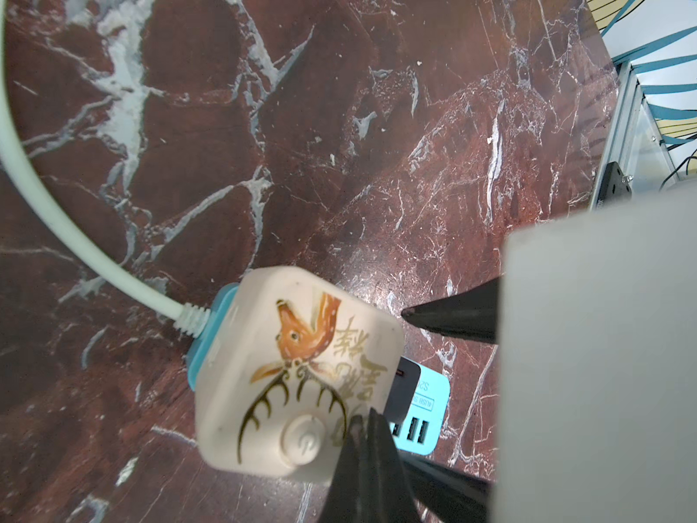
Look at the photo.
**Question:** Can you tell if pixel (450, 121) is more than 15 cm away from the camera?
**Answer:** Yep

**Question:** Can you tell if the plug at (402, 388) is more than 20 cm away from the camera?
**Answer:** Nope

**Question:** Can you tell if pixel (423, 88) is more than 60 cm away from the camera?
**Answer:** Nope

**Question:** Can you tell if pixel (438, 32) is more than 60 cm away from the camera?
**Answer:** Nope

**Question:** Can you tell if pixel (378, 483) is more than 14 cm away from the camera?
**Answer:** Nope

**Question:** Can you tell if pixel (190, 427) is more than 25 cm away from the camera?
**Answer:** Nope

